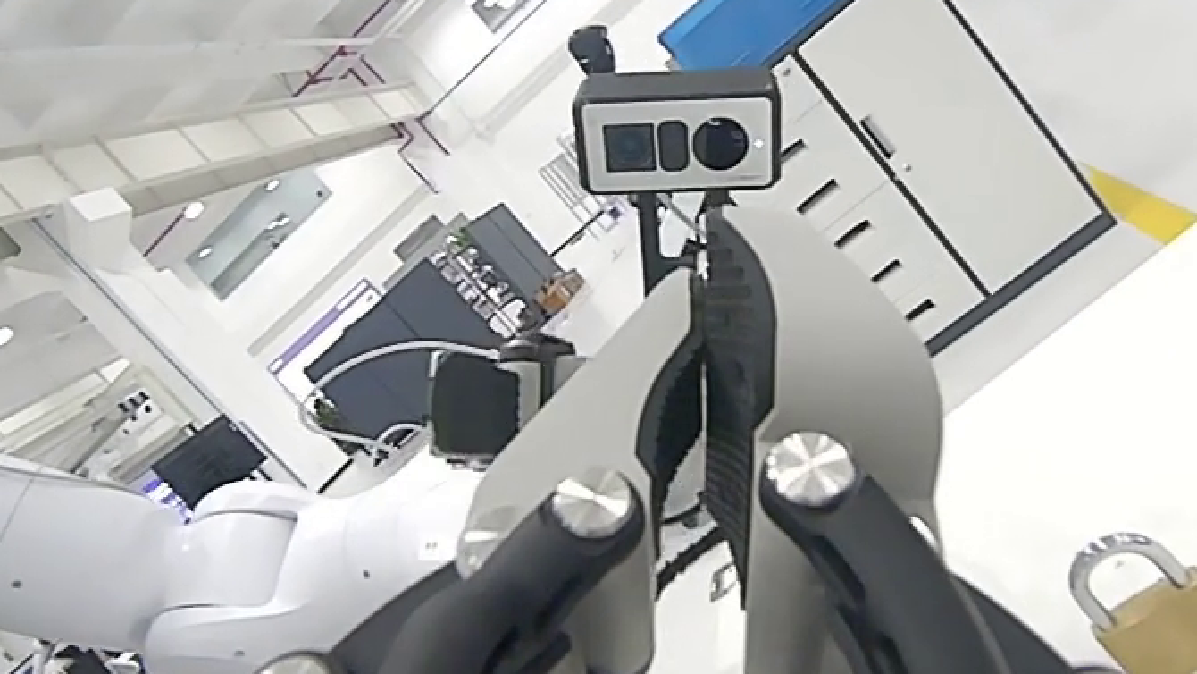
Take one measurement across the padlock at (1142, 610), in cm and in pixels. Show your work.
Physical size ~ 4.4 cm
Edges: (1100, 646), (1195, 567)
Size in pixels = sqrt((1195 - 1100)**2 + (646 - 567)**2) = 124 px
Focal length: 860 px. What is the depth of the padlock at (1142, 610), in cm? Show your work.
Depth = focal length * physical size / size in pixels = 860 * 4.4 / 124 = 30.5 cm
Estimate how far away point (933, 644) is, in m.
0.073
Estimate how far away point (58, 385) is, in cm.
571.5
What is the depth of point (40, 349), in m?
5.642
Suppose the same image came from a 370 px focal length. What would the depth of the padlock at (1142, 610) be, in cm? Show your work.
Depth = focal length * physical size / size in pixels = 370 * 4.4 / 124 = 13.1 cm
